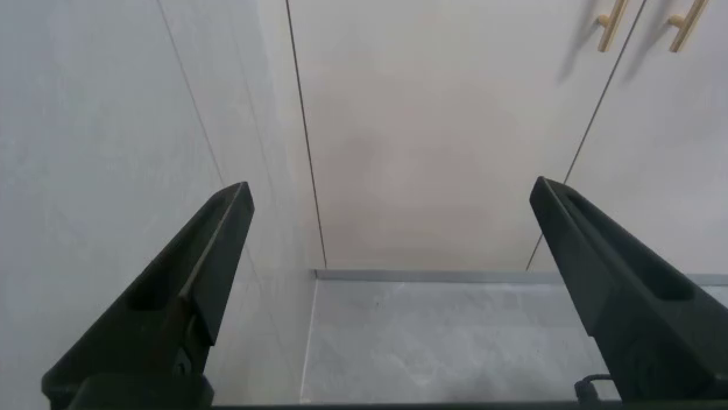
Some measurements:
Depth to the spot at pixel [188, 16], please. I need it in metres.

Approximately 0.267 metres.

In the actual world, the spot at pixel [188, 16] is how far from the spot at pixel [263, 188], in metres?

Straight line: 0.221 metres.

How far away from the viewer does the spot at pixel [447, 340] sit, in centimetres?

Maybe 75.2 centimetres.

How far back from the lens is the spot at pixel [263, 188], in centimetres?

Close to 45.8 centimetres.

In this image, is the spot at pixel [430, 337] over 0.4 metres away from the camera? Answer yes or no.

yes

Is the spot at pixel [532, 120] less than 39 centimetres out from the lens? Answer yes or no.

no

